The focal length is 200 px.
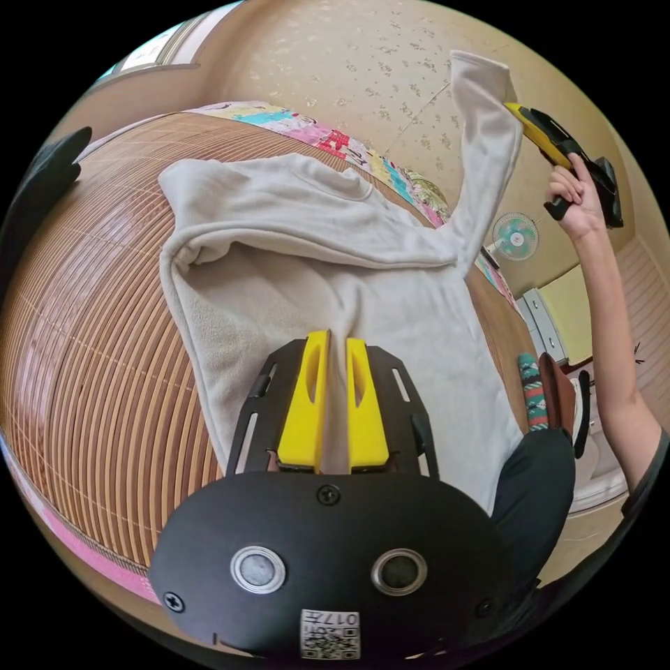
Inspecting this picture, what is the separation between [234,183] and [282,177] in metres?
0.088

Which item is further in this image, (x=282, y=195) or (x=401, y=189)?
(x=401, y=189)

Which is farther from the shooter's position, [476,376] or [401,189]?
[401,189]

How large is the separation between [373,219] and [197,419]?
33.7 cm

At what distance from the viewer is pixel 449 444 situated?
19.9 centimetres

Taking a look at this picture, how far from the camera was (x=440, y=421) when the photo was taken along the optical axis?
0.668 ft

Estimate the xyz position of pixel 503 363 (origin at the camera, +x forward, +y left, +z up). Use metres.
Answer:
(0.439, -0.467, -0.060)

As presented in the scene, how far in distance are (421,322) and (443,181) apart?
1581 mm

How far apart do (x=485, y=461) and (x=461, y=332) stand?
0.730 ft

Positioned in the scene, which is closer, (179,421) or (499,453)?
(179,421)

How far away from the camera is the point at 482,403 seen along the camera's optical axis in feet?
0.894

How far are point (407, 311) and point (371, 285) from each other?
0.059 m

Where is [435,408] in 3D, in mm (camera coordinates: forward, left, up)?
(206, -113, -78)

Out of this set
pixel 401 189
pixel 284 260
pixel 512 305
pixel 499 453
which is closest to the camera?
pixel 284 260

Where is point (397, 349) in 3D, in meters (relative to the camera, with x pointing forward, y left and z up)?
(0.207, -0.064, -0.008)

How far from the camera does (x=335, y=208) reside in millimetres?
258

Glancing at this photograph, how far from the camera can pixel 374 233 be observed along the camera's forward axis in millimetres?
268

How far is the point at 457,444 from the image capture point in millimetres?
206

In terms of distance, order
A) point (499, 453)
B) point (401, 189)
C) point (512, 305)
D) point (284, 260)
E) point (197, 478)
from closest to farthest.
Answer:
point (197, 478) → point (284, 260) → point (499, 453) → point (401, 189) → point (512, 305)

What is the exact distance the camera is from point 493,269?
45.28 inches

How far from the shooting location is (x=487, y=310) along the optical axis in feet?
1.781

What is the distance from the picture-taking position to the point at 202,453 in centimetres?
9.1

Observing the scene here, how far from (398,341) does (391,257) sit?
0.412 feet
